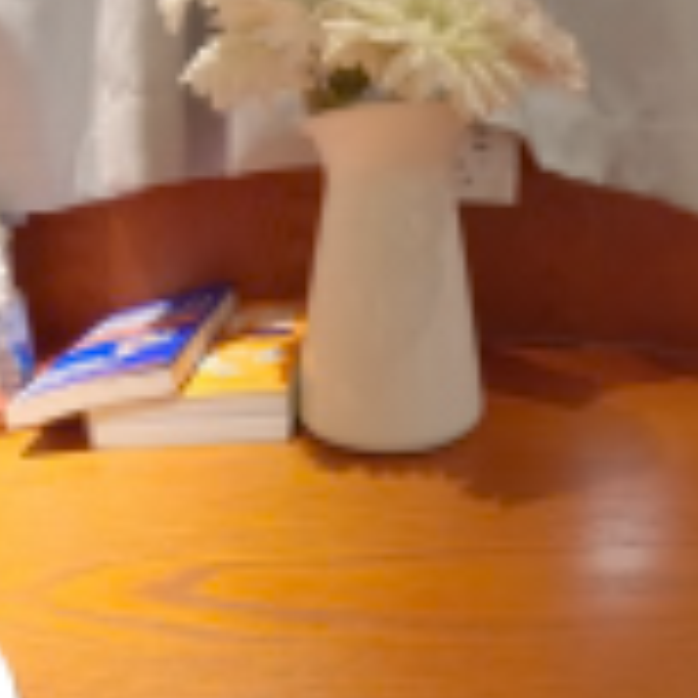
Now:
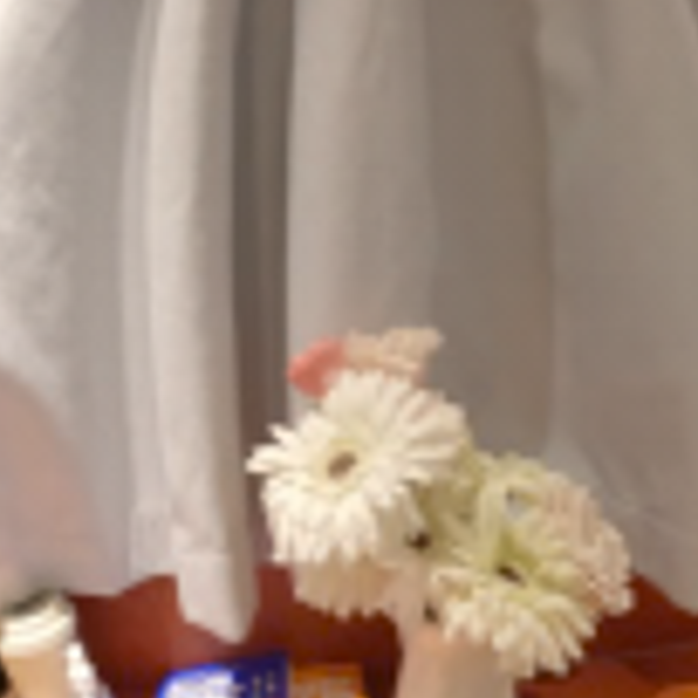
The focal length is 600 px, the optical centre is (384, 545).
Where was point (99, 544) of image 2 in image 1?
[43, 161]
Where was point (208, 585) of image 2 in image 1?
[119, 131]
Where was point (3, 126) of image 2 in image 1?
out of view
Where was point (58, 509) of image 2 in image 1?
[6, 125]
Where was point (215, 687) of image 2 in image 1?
[146, 313]
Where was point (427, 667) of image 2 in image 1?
[343, 187]
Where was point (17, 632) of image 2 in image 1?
out of view
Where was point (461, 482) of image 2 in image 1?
out of view
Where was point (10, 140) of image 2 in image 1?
out of view
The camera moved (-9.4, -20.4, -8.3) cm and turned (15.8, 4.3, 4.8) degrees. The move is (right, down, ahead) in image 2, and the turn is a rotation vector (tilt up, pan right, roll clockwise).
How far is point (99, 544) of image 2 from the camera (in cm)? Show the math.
Same point in image 1: (43, 161)
Lens distortion: too large to triangulate
Depth by eye ≈ 51.6 cm
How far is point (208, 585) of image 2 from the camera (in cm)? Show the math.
Same point in image 1: (119, 131)
Lens distortion: too large to triangulate
Depth by eye ≈ 43.4 cm
